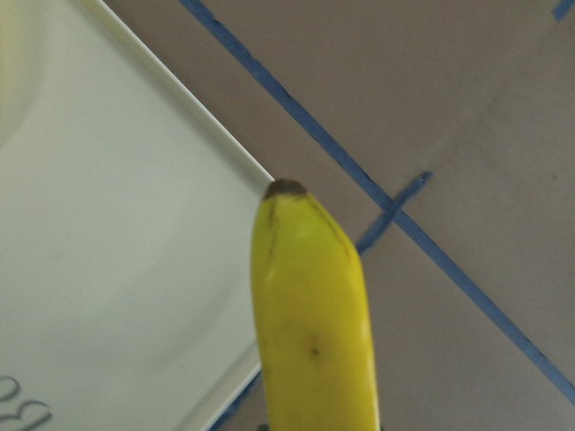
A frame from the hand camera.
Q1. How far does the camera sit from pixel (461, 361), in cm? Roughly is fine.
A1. I'd say 30 cm.

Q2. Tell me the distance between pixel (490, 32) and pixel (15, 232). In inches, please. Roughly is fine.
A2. 14 in or so.

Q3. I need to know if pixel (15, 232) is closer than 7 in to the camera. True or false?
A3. false

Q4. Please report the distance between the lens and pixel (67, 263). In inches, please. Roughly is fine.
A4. Roughly 10 in from the viewpoint.

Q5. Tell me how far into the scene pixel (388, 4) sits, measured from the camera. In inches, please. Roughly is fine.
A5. About 12 in from the camera.

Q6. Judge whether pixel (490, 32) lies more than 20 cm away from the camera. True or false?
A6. true

